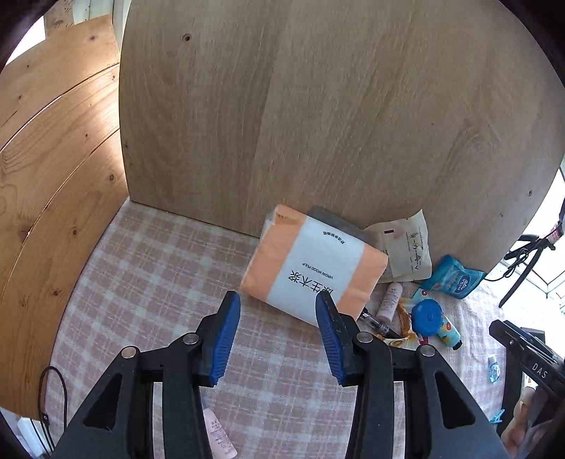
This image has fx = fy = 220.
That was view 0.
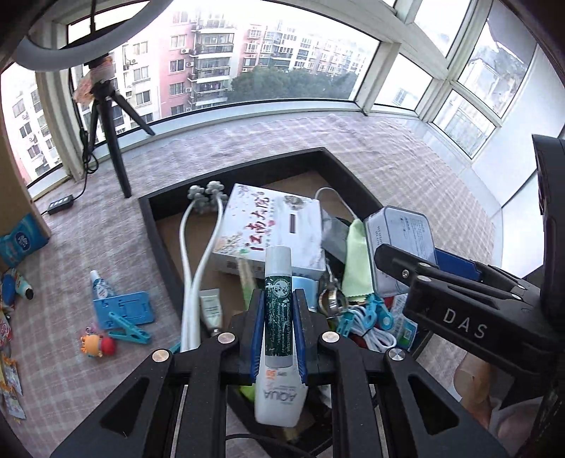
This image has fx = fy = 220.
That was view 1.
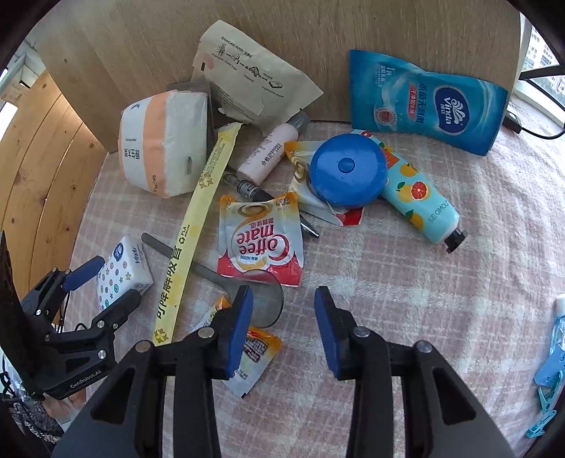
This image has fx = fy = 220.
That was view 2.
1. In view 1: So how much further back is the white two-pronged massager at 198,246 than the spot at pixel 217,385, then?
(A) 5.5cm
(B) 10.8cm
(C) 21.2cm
(C) 21.2cm
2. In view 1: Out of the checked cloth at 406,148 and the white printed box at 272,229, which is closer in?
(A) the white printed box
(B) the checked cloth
(A) the white printed box
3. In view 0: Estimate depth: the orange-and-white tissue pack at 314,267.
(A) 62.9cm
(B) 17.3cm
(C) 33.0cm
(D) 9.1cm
(B) 17.3cm
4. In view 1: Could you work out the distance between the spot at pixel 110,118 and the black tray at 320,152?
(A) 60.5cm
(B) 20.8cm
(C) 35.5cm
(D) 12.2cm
(C) 35.5cm
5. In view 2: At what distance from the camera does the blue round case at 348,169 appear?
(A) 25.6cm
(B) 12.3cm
(B) 12.3cm
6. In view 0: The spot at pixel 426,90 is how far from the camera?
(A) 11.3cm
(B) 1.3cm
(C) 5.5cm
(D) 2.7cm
(A) 11.3cm
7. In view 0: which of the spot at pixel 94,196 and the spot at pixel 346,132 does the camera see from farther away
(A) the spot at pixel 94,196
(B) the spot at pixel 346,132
(A) the spot at pixel 94,196
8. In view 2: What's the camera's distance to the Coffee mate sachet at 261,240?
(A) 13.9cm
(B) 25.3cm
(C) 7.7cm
(A) 13.9cm
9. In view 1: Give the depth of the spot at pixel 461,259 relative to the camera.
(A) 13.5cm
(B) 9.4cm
(A) 13.5cm
